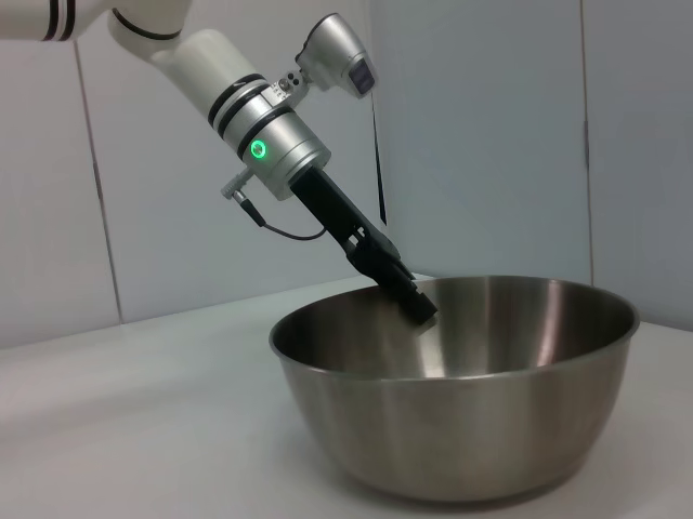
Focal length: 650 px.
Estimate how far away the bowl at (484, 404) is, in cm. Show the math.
Real size ≈ 19.5 cm
Opposite edges: (291, 389), (618, 389)
Size in the image = 618 − 291 = 327 px
Depth = focal length × real size / size in the image = 650 × 19.5 / 327 = 38.8 cm
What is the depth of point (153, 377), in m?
0.696
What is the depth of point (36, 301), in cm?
86.5
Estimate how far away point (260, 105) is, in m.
0.532
